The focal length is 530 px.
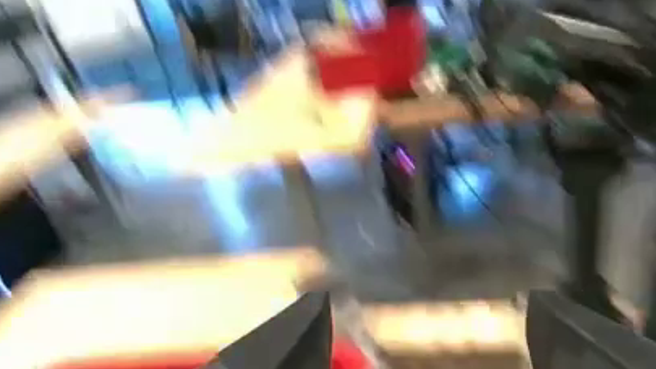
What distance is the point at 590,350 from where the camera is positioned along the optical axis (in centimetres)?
7.3

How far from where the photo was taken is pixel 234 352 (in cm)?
7.7

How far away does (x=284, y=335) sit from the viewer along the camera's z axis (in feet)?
0.270

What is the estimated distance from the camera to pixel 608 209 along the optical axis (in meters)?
0.549

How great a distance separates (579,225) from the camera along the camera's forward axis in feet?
1.882

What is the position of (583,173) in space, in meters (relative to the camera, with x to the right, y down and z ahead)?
(0.274, -0.012, 0.539)

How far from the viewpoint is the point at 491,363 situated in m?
0.796

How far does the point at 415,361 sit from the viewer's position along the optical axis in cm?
84.2

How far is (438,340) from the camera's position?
0.870 metres

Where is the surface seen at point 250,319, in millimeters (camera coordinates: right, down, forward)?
(-141, 250, 967)

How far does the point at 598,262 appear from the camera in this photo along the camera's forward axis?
22.84 inches
